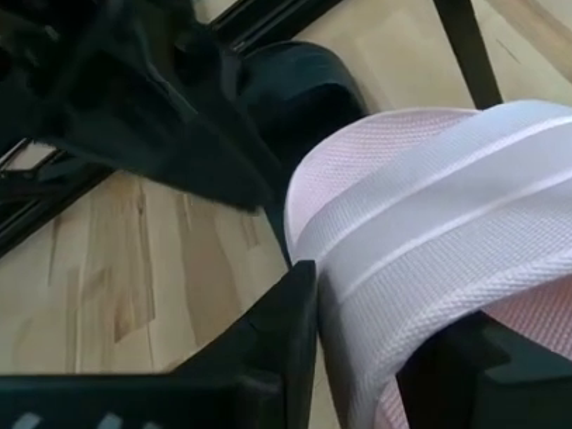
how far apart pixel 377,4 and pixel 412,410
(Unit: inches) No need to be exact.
13 inches
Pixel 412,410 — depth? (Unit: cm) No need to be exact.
8 centimeters
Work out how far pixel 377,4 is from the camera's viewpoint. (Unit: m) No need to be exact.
0.35 meters
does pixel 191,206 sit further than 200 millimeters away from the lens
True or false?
True
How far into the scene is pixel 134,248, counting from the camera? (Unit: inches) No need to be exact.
15 inches
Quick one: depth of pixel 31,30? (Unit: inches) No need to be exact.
6 inches
